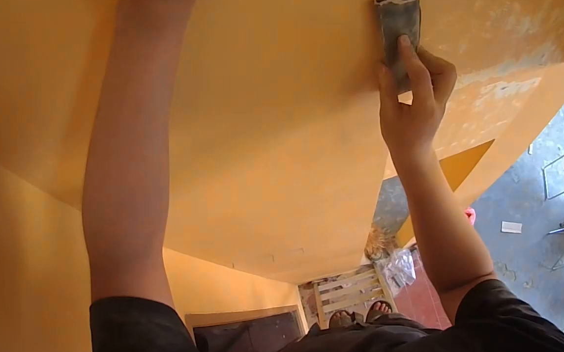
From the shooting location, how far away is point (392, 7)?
22.1cm

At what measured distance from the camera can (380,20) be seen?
0.769ft

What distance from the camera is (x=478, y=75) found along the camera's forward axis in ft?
1.177

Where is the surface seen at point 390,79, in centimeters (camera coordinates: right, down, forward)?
(11.8, -10.2, 29.9)

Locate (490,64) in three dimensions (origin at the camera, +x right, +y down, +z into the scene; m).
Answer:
(0.302, -0.152, 0.339)

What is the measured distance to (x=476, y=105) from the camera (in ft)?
1.796

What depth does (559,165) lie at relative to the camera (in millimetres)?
2736

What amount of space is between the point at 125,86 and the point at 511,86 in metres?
0.716

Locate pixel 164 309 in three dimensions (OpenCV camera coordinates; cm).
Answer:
(-11.3, 13.1, 25.5)

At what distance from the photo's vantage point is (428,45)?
0.286 metres

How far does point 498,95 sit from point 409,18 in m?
0.467

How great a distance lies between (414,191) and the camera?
338 millimetres

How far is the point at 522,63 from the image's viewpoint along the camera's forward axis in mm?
350

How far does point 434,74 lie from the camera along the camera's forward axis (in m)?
0.273
